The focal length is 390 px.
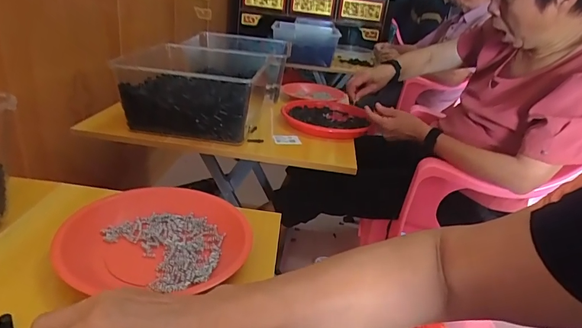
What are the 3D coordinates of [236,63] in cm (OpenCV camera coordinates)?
(-15.5, -28.8, 110.5)

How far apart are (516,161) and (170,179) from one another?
1277 millimetres

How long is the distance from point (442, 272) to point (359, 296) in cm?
7.9

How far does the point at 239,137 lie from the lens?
0.817m

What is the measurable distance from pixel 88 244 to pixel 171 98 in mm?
463

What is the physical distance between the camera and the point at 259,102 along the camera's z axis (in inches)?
41.21

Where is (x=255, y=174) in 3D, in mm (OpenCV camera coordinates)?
(-118, 36, 1279)

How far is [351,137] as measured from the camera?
888 millimetres

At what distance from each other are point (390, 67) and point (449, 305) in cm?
75.8

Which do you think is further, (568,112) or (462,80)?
(462,80)

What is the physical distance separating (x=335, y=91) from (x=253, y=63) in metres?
0.279

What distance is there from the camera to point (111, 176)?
152.1 cm

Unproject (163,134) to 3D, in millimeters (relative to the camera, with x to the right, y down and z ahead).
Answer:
(-267, -61, 810)

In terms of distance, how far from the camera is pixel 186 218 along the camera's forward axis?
0.481 m

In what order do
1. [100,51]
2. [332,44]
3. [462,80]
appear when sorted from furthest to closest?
[332,44] > [462,80] > [100,51]

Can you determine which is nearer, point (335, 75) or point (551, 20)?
point (551, 20)

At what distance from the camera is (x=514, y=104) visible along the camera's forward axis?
0.786 m

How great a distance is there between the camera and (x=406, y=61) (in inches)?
40.51

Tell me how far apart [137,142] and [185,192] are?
370 millimetres

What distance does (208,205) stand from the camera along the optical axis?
491 mm

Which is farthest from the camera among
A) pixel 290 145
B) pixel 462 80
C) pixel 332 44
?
pixel 332 44

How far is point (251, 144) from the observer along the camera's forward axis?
81.7 centimetres

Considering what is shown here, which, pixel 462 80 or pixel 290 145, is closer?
pixel 290 145
